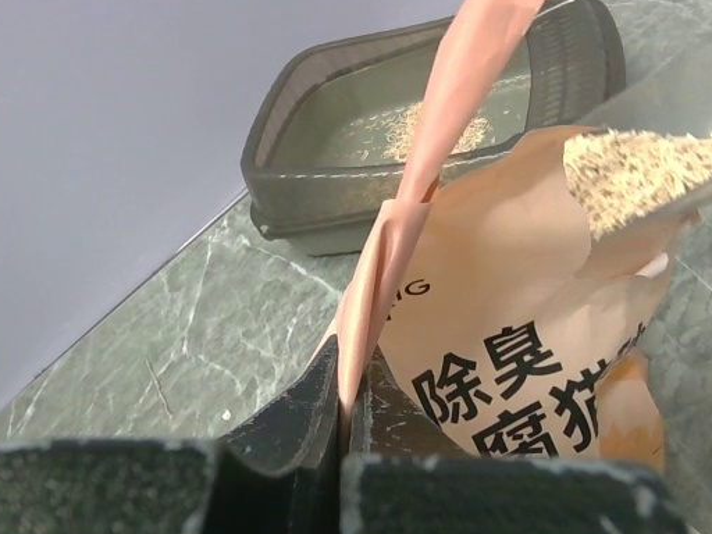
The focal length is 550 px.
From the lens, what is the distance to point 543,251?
0.167 metres

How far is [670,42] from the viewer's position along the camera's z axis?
0.525 metres

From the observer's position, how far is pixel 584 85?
0.423 metres

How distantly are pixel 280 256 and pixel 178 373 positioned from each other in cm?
15.8

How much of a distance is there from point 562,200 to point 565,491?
0.147m

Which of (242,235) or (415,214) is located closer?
(415,214)

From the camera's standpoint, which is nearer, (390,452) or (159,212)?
(390,452)

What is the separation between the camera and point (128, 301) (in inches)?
26.66

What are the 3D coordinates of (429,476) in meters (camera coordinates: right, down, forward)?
(0.004, 0.013, 0.033)

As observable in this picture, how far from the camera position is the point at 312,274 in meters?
0.551

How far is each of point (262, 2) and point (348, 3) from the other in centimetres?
11.8

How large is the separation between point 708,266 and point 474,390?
0.282 metres

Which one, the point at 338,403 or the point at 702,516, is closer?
the point at 338,403

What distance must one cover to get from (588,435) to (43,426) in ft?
1.978

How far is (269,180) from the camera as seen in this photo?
1.597ft

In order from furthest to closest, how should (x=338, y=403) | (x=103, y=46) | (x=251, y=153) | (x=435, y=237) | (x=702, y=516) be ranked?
(x=103, y=46) > (x=251, y=153) > (x=702, y=516) > (x=435, y=237) > (x=338, y=403)

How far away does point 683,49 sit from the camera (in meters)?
0.512

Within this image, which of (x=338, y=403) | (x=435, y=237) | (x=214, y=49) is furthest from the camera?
(x=214, y=49)

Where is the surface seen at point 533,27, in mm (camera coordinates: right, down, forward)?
(167, -225, 509)

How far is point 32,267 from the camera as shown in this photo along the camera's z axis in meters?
0.643

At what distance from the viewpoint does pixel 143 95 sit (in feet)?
2.066

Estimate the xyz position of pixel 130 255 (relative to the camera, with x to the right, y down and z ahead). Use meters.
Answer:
(-0.284, -0.015, 0.696)

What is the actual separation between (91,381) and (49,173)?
23.4cm
